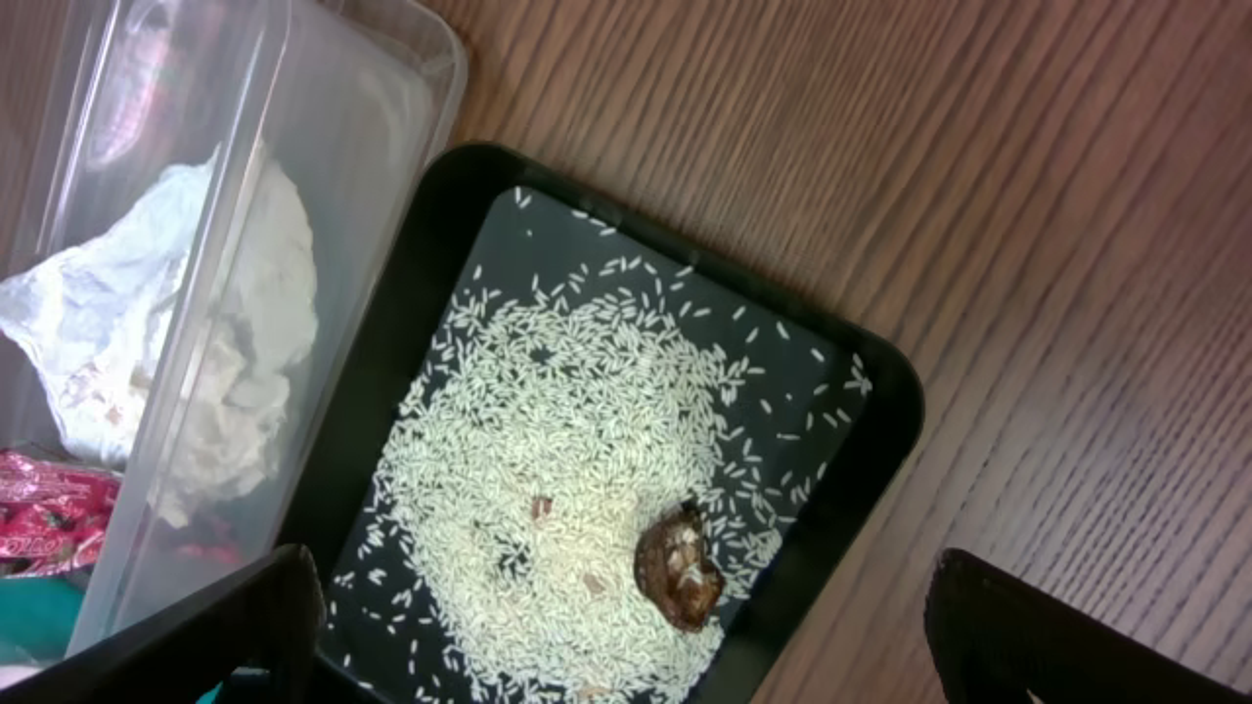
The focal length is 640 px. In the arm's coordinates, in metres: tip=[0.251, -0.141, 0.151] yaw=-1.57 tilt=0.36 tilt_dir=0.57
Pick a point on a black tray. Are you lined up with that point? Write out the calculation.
Black tray: pixel (480, 175)
Where the gripper would land: (703, 388)
Offset right in the image ≈ -0.085 m
Offset up in the image ≈ 0.082 m
Image right, in the arm's axes = (cos(yaw), sin(yaw)) = (cos(-1.57), sin(-1.57)) = (0.001, -1.000)
Image up, in the arm's axes = (-sin(yaw), cos(yaw)) = (1.000, 0.001)
Move = offset right × image right + offset up × image up = -0.085 × (0.001, -1.000) + 0.082 × (1.000, 0.001) = (0.082, 0.085) m
Goal = tip + move = (0.251, -0.141) + (0.082, 0.085) = (0.333, -0.056) m
Distance to move = √(0.082² + 0.085²) = 0.118 m
Lined up (within 0.02 m)? 0.118 ≥ 0.02, so no
